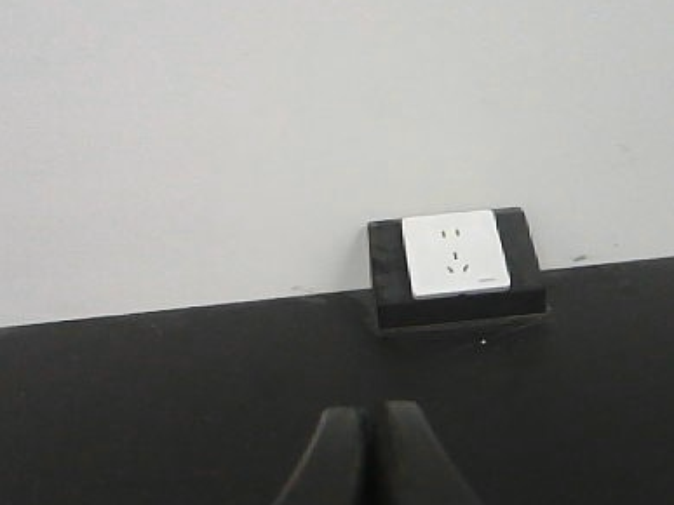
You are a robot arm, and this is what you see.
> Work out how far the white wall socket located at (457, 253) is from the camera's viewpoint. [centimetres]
Around 75.3 centimetres.
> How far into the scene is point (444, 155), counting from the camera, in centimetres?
Around 78.0 centimetres.
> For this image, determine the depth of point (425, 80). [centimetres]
It's 75.2 centimetres away.
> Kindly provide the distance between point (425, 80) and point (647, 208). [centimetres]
roughly 24.7 centimetres
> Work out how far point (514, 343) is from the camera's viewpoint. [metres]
0.696 metres, roughly.
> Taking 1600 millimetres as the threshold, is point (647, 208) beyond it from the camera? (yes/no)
no
